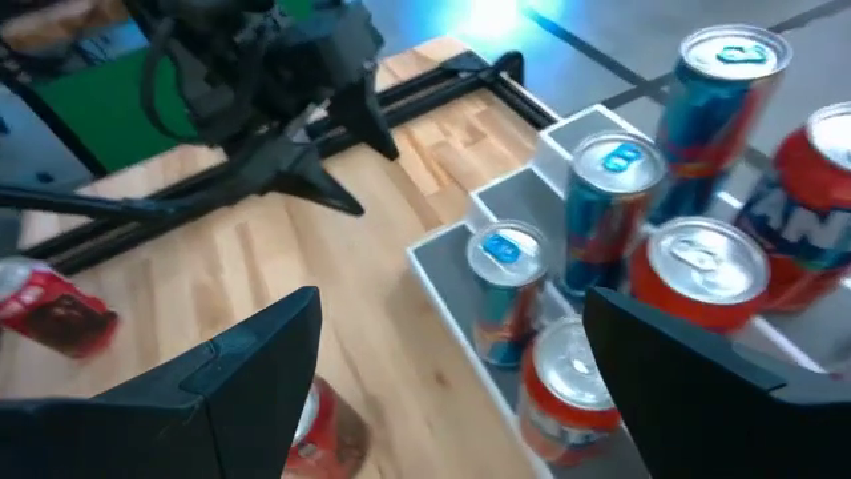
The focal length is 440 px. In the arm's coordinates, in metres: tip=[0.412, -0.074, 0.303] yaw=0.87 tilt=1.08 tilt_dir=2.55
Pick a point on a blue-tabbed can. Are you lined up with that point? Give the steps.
Blue-tabbed can: at (734, 55)
Spot straight below the gripper: below the image
Offset right in the image ≈ 0.155 m
Offset up in the image ≈ 0.175 m
Image right, in the arm's axes = (cos(yaw), sin(yaw)) = (cos(0.87), sin(0.87)) = (0.645, 0.764)
Image up, in the arm's axes = (-sin(yaw), cos(yaw)) = (-0.764, 0.645)
Move = offset right × image right + offset up × image up = 0.155 × (0.645, 0.764) + 0.175 × (-0.764, 0.645) = (-0.034, 0.231) m
Goal = tip + move = (0.412, -0.074) + (-0.034, 0.231) = (0.378, 0.157) m
Length of the move = √((-0.034)² + 0.231²) = 0.233 m
Lined up (within 0.02 m)? 0.233 ≥ 0.02, so no
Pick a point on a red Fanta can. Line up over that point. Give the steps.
Red Fanta can: at (795, 210)
Spot straight below the gripper: below the image
Offset right in the image ≈ 0.163 m
Offset up in the image ≈ 0.097 m
Image right, in the arm's axes = (cos(yaw), sin(yaw)) = (cos(0.87), sin(0.87)) = (0.645, 0.764)
Image up, in the arm's axes = (-sin(yaw), cos(yaw)) = (-0.764, 0.645)
Move = offset right × image right + offset up × image up = 0.163 × (0.645, 0.764) + 0.097 × (-0.764, 0.645) = (0.031, 0.187) m
Goal = tip + move = (0.412, -0.074) + (0.031, 0.187) = (0.443, 0.113) m
Length of the move = √(0.031² + 0.187²) = 0.190 m
Already lined up (within 0.02 m)? 0.190 ≥ 0.02, so no
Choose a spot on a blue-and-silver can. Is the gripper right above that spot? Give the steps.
Blue-and-silver can: at (618, 168)
Spot straight below the gripper: below the image
Offset right in the image ≈ 0.088 m
Offset up in the image ≈ 0.141 m
Image right, in the arm's axes = (cos(yaw), sin(yaw)) = (cos(0.87), sin(0.87)) = (0.645, 0.764)
Image up, in the arm's axes = (-sin(yaw), cos(yaw)) = (-0.764, 0.645)
Move = offset right × image right + offset up × image up = 0.088 × (0.645, 0.764) + 0.141 × (-0.764, 0.645) = (-0.051, 0.158) m
Goal = tip + move = (0.412, -0.074) + (-0.051, 0.158) = (0.361, 0.084) m
Length of the move = √((-0.051)² + 0.158²) = 0.166 m
Lined up (within 0.02 m)? 0.166 ≥ 0.02, so no
